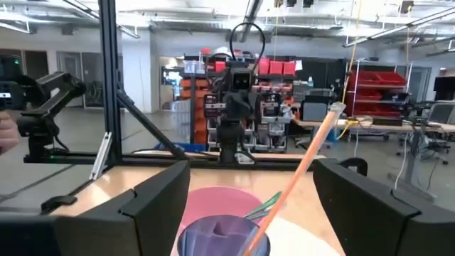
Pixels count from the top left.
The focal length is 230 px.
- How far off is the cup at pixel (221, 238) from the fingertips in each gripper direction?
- Left 1.9cm; down 14.5cm; forward 9.7cm.
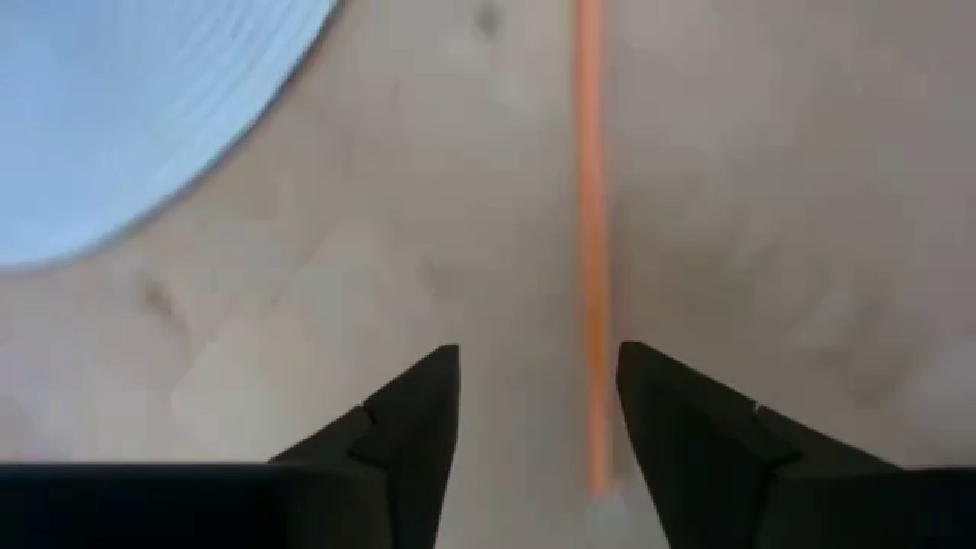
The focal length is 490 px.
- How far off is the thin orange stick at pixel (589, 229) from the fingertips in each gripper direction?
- Right 1.3cm; up 2.5cm; forward 2.0cm.
